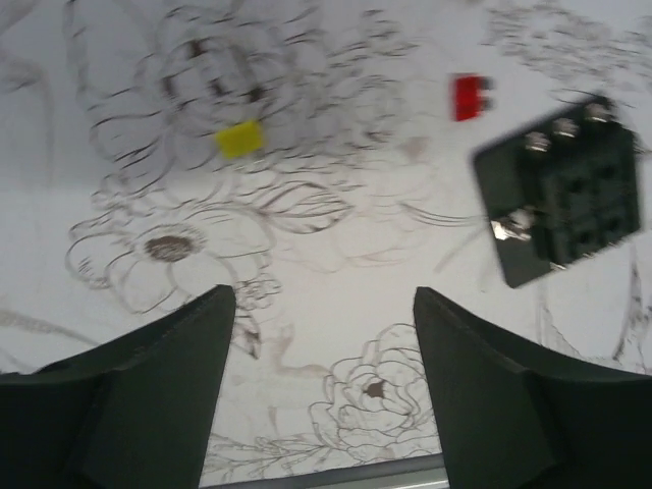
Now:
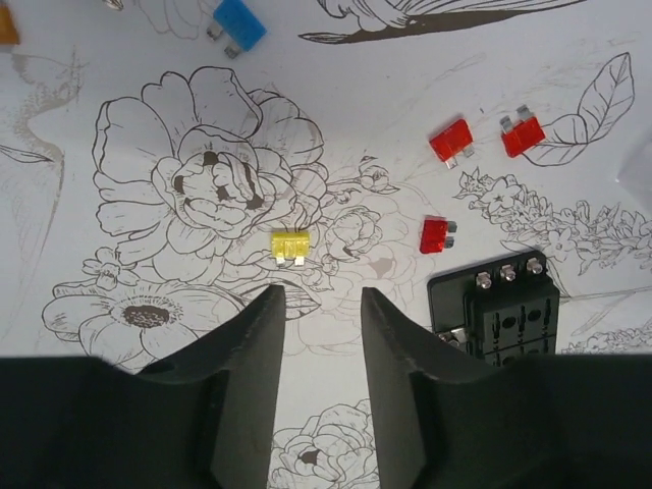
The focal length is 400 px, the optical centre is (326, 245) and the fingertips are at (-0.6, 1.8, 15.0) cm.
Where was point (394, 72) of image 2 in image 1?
out of view
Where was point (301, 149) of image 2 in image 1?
[291, 16]
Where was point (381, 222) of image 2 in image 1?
[402, 92]
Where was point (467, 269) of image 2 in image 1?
[518, 135]
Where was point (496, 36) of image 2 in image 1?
out of view
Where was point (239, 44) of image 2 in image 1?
out of view
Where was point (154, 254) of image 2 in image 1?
[162, 174]
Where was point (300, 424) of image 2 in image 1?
[357, 352]
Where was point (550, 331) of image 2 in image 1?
[630, 190]
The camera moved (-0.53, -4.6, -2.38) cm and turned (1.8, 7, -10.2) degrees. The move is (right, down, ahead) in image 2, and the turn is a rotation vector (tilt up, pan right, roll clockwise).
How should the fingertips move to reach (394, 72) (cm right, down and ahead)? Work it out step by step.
Match in image 1: out of view, so can't triangulate
Depth by eye ≈ 17.8 cm
Right of the camera = (x − centre x) × depth ÷ focal length = (394 − 326) × 17.8 ÷ 400 = 3.0 cm
Down from the camera = (y − centre y) × depth ÷ focal length = (72 − 245) × 17.8 ÷ 400 = -7.7 cm
From the fingertips = (right, down, depth) − fingertips = (3.0, -7.7, 17.8) − (-0.6, 1.8, 15.0) = (3.6, -9.5, 2.8) cm
Between the fingers? no
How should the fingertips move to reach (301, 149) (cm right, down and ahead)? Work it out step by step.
Match in image 1: (291, 16)
Lens distortion: small
Corrected for the turn = (291, 16) rotated by (-1.8, -7, 10.2) degrees = (282, 23)
Parallax in y = 23 − 149 = -126 px
Pixels from centre = 23 − 245 = -222 px
Depth = (focal length × move down − pixels from centre × move ahead) ÷ parallax = (400 × (-4.6) − (-222) × (-2.38)) ÷ (-126) = (-1840 − 528.36) ÷ (-126) = -2368.36 ÷ (-126) = 18.8 cm
Right of the camera = (x − centre x) × depth ÷ focal length = (301 − 326) × 18.8 ÷ 400 = -1.2 cm
Down from the camera = (y − centre y) × depth ÷ focal length = (149 − 245) × 18.8 ÷ 400 = -4.5 cm
From the fingertips = (right, down, depth) − fingertips = (-1.2, -4.5, 18.8) − (-0.6, 1.8, 15.0) = (-0.6, -6.3, 3.8) cm
Between the fingers? no
